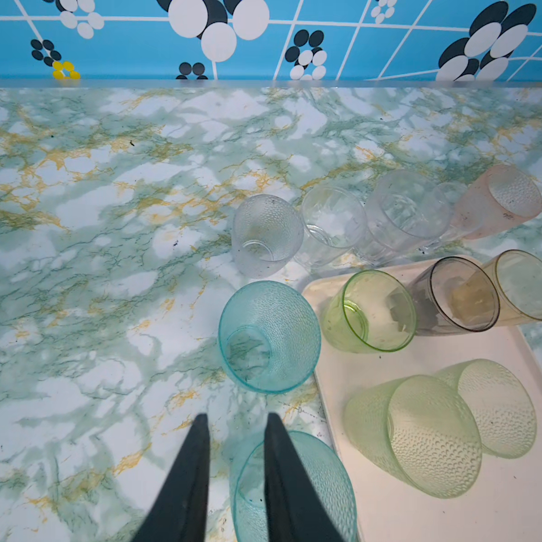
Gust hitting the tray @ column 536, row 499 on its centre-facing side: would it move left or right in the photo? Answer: right
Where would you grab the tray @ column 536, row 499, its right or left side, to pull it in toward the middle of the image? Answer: left
